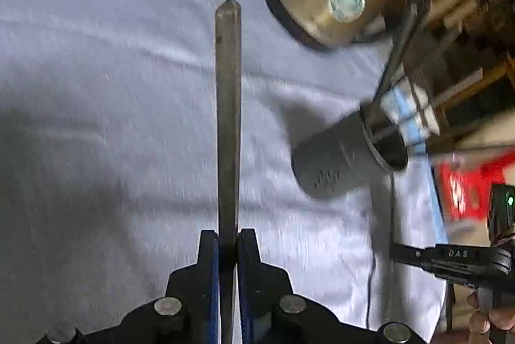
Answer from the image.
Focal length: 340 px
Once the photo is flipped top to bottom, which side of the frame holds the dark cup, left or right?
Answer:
right
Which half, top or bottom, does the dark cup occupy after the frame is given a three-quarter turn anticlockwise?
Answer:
bottom
